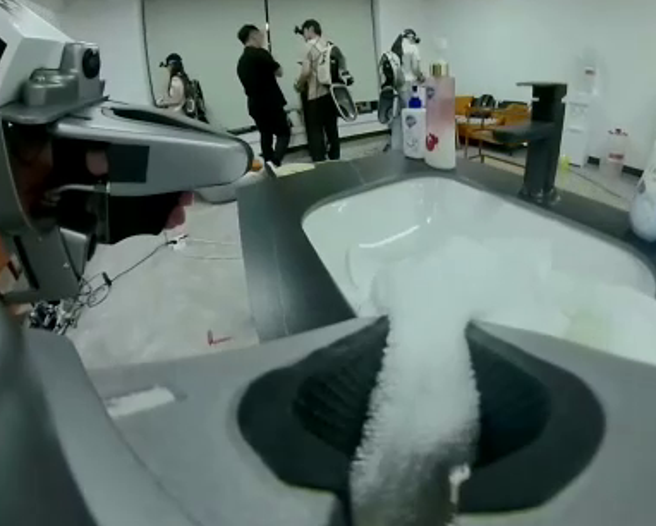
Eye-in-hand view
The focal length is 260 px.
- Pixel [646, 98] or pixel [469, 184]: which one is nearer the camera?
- pixel [469, 184]
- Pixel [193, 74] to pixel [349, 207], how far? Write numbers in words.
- four hundred six centimetres
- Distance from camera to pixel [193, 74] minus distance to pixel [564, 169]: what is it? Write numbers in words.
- one hundred nineteen centimetres
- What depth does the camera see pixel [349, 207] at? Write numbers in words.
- forty-three centimetres
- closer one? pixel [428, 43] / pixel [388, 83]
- pixel [388, 83]
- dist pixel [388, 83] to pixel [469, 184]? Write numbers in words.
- two hundred eighty-seven centimetres
